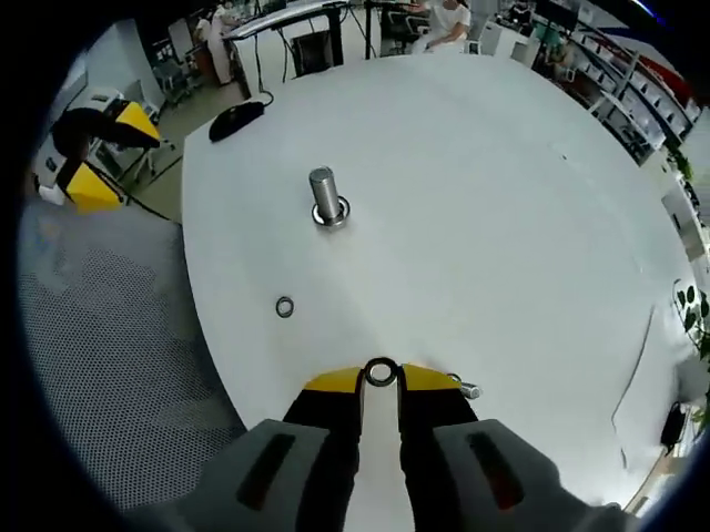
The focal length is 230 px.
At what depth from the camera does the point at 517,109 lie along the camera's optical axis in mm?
344

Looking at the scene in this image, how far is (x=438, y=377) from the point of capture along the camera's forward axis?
0.293ft

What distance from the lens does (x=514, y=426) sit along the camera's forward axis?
15.0cm

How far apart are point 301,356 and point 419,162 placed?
0.817ft

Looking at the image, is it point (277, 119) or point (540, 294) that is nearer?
point (540, 294)

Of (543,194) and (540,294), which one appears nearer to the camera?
(540,294)

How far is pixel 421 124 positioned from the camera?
0.30m

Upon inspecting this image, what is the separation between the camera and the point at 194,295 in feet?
0.67

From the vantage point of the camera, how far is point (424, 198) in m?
0.24

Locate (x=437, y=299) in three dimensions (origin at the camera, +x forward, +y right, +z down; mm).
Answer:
(200, 59, 31)

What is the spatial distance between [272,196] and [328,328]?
0.543ft

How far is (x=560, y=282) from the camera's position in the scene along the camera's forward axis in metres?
0.20

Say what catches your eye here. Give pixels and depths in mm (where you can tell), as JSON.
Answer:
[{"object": "white worktop", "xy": [499, 222], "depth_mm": 230}, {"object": "washer", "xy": [381, 372]}, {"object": "threaded stud", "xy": [324, 195], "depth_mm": 183}]

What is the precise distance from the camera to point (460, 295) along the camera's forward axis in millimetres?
201

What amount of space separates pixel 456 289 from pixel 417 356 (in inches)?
2.73

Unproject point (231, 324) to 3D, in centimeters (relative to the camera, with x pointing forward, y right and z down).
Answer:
(19.3, -13.6, 5.8)

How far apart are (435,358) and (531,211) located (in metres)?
0.21
